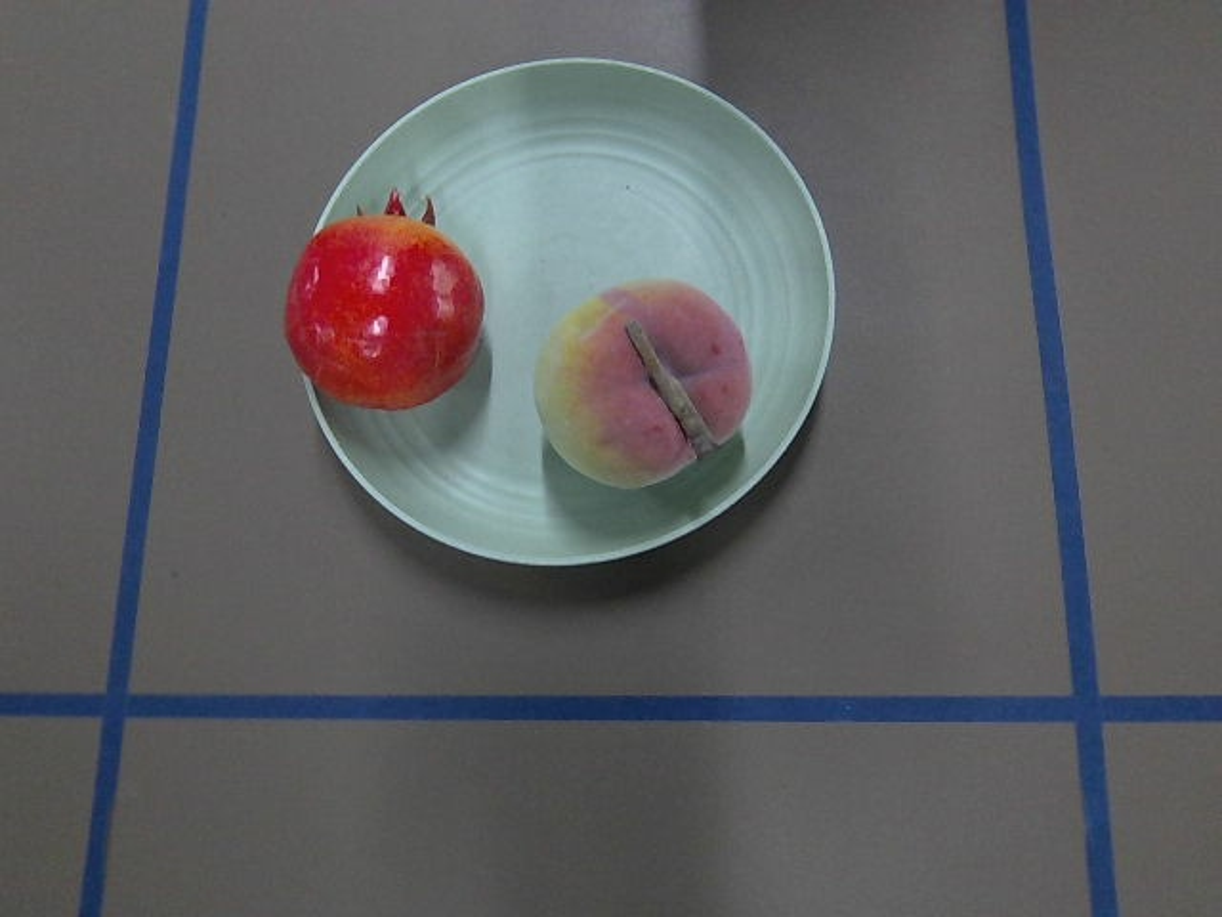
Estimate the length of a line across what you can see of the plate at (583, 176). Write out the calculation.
Actual size: about 22.8 cm
Edge pixels: (555, 564), (591, 59)
Size in pixels = sqrt((591 - 555)^2 + (564 - 59)^2) = 506 px
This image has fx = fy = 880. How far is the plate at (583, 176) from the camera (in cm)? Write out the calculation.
Distance = focal length * actual size / size in pixels = 880 * 22.8 / 506 = 39.7 cm
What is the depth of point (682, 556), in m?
0.376
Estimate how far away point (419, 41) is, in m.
0.436
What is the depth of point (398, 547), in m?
0.387
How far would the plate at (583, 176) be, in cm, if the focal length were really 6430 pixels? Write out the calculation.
Distance = focal length * actual size / size in pixels = 6430 * 22.8 / 506 = 289.7 cm
